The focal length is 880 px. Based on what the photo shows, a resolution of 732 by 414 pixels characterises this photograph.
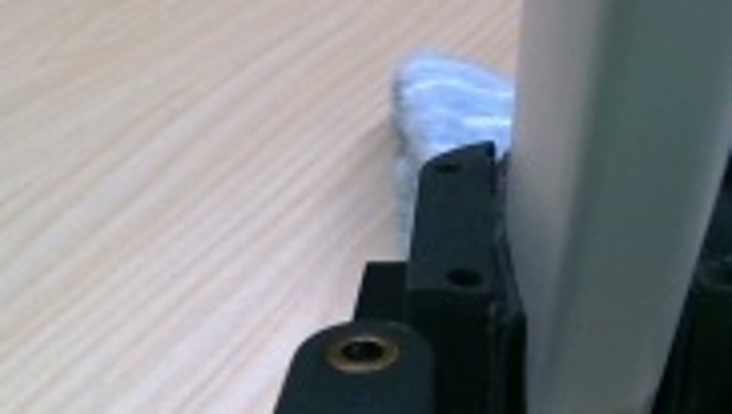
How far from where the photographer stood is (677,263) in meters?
0.067

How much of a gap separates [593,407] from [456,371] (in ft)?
0.042

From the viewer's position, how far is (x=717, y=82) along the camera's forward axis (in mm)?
57

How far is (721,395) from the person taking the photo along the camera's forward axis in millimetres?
77

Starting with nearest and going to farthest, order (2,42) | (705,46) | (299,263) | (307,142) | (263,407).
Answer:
(705,46) → (263,407) → (299,263) → (307,142) → (2,42)

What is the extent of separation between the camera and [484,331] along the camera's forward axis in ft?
0.263

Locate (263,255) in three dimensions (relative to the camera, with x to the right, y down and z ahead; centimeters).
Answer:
(-3.1, 1.5, 28.4)

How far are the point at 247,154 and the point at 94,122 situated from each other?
0.060 m

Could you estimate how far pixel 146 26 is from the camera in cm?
38.2

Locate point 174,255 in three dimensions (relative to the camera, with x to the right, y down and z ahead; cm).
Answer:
(-5.8, 1.5, 28.5)

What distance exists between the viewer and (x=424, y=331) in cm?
8.1

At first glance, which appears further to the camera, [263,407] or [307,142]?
[307,142]

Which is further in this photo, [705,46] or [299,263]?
[299,263]

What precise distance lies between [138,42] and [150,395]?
177 mm

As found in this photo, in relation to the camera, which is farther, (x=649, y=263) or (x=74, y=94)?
(x=74, y=94)

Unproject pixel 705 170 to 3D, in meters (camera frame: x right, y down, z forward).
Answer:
(0.025, -0.003, 0.061)

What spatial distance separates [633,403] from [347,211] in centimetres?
22.5

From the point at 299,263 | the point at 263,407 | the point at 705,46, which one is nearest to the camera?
the point at 705,46

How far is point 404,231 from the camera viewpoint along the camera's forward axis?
29.0cm

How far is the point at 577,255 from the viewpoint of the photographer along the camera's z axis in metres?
0.069

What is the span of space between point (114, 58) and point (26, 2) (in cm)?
6.3

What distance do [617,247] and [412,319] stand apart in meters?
0.022

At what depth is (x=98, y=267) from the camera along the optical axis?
282 millimetres
